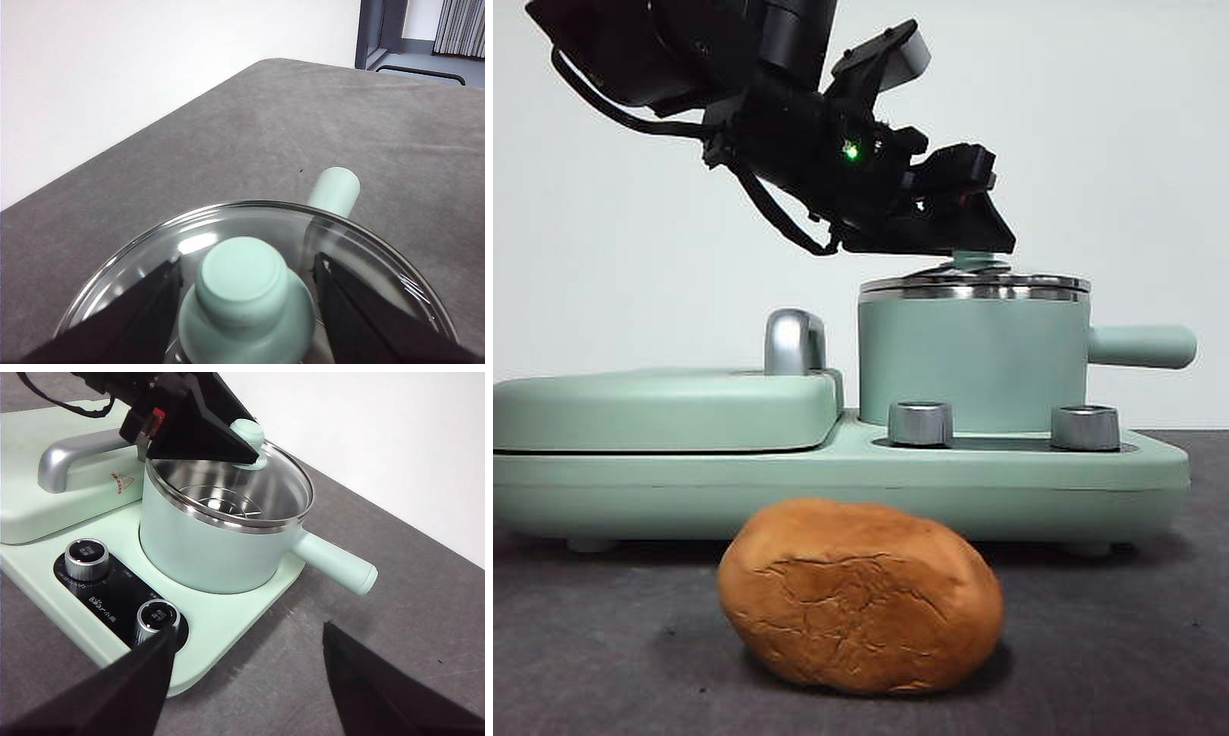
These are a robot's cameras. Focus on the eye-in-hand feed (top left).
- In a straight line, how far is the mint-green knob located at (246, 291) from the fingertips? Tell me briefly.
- The distance separating the mint-green knob located at (246, 291) from the fingertips is 1.6 centimeters.
